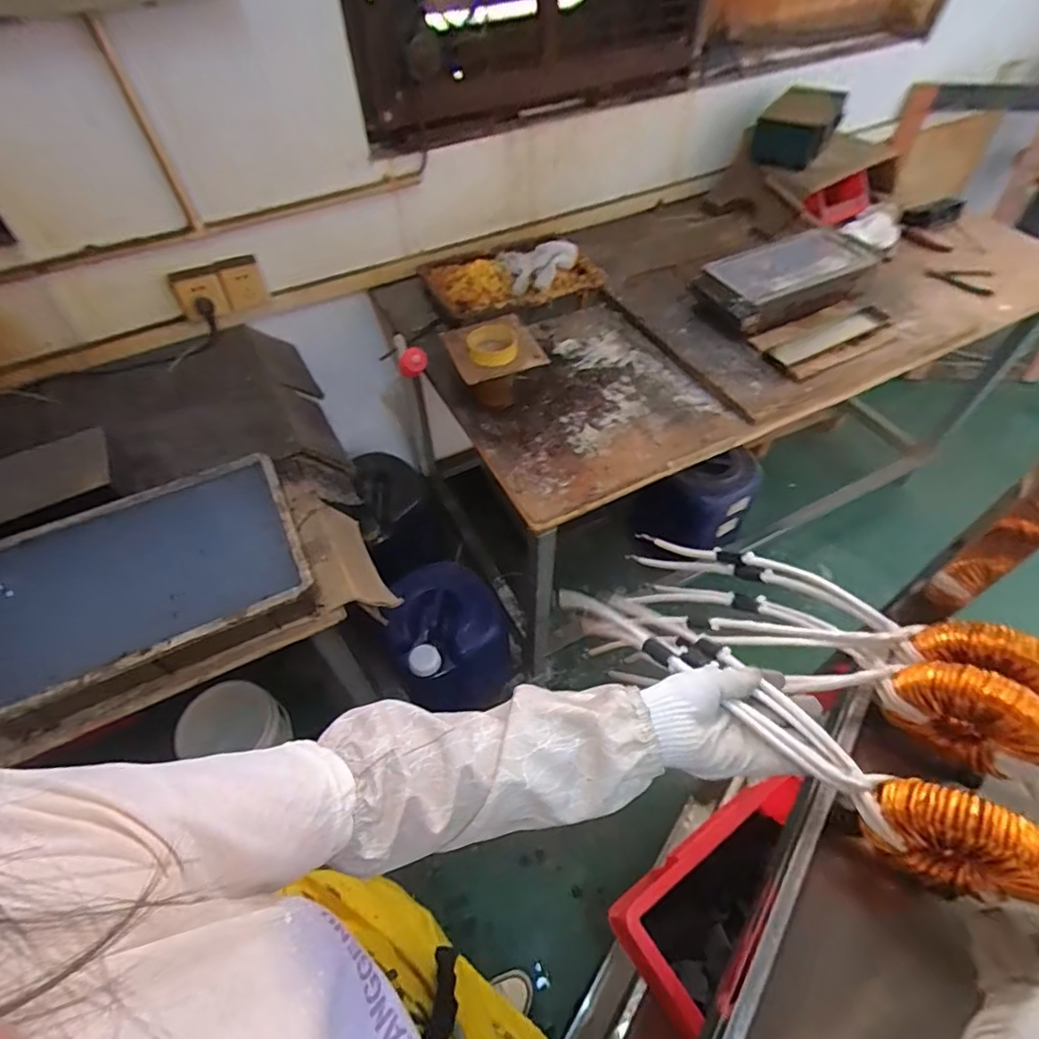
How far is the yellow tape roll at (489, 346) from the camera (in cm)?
96.7
